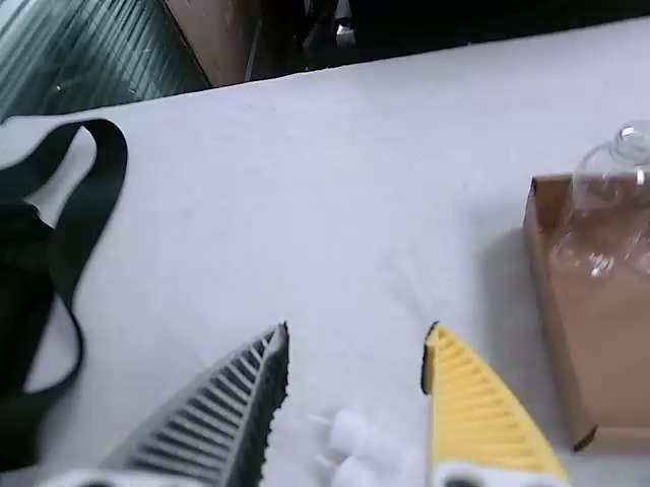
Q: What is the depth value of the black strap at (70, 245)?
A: The camera sees the black strap at (70, 245) at a depth of 0.389 m.
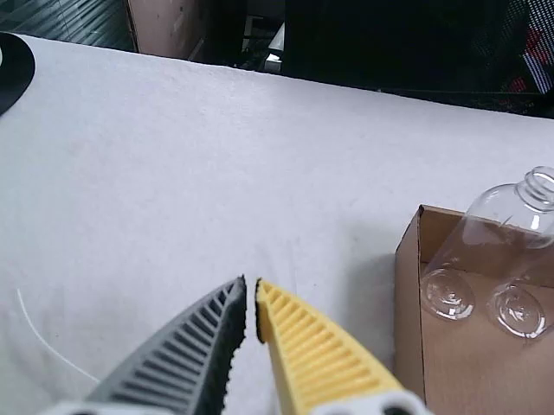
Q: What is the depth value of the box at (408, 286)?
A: The camera sees the box at (408, 286) at a depth of 0.232 m.
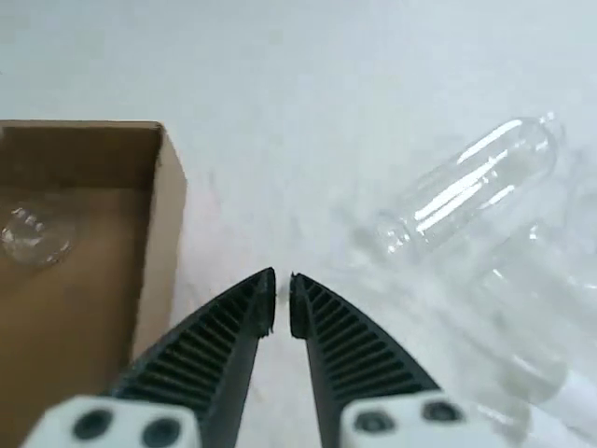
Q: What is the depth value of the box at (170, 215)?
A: The camera sees the box at (170, 215) at a depth of 0.197 m.
